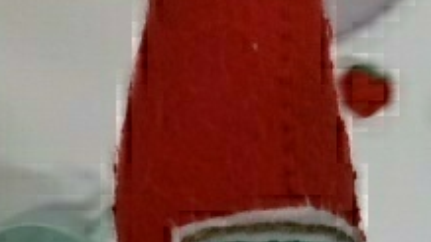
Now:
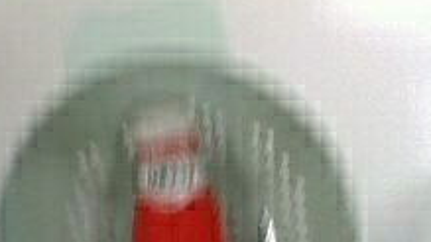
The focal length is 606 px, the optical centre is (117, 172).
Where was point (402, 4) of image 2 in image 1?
out of view
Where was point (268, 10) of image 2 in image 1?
out of view
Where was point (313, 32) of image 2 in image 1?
out of view
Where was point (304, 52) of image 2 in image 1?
out of view
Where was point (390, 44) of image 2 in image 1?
out of view
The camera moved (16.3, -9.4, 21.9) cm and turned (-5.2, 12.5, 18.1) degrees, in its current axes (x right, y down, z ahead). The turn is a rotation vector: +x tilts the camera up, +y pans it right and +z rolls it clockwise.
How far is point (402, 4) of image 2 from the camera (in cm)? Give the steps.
Same point in image 1: out of view, so can't triangulate
Depth by eye: about 31.9 cm
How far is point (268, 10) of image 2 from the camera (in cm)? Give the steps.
Same point in image 1: out of view, so can't triangulate
Depth by eye: about 31.8 cm
